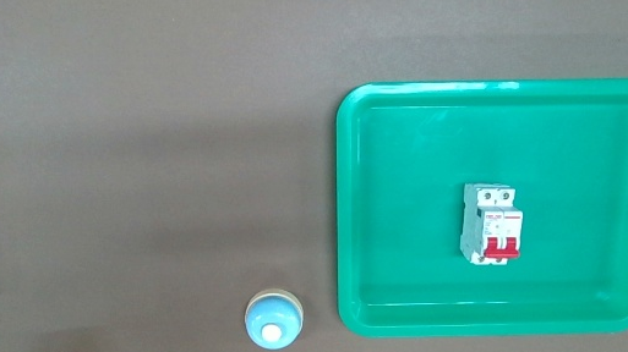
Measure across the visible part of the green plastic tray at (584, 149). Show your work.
Actual size: about 26.0 cm
Opposite edges: (509, 82), (513, 333)
Size in the image = sqrt((513 - 509)^2 + (333 - 82)^2) = 251 px
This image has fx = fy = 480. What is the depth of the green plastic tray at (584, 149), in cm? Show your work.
Distance = focal length * actual size / size in the image = 480 * 26.0 / 251 = 49.7 cm
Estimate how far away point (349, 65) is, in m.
0.461
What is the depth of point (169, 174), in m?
0.489
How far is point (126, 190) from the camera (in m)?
0.493
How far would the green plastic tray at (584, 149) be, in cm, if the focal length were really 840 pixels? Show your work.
Distance = focal length * actual size / size in the image = 840 * 26.0 / 251 = 87.0 cm
